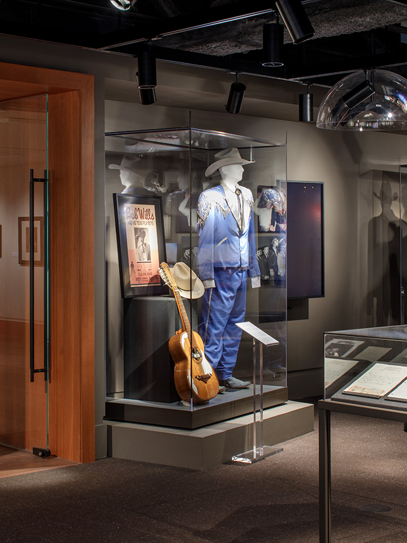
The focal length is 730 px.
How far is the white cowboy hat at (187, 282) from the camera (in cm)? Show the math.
Edges: (180, 262), (195, 298)
True size ~ 28.8 cm
Size in pixels = sqrt((195 - 180)**2 + (298 - 262)**2) = 39 px
Depth = focal length * true size / size in pixels = 730 * 28.8 / 39 = 539.1 cm
